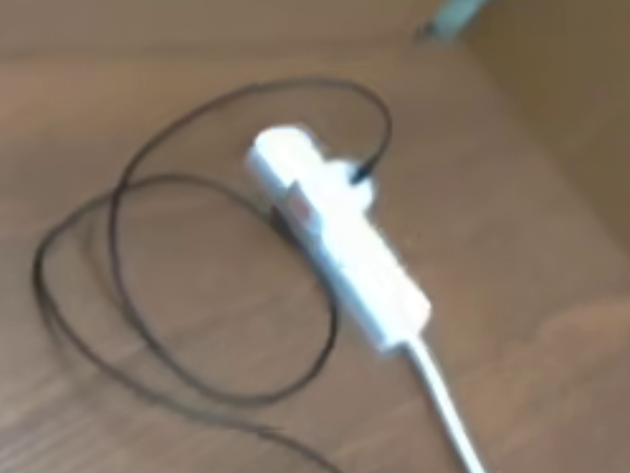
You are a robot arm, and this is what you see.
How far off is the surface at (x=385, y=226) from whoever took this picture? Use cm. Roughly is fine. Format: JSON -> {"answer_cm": 76}
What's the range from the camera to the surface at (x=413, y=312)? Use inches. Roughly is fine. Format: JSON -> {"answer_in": 26}
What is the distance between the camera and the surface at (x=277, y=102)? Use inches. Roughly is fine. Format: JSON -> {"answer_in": 31}
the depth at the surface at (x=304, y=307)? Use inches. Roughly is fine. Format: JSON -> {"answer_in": 25}
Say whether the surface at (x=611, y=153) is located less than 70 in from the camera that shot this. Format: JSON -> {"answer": true}
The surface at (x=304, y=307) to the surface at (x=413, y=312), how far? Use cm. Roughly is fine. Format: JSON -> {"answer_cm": 9}
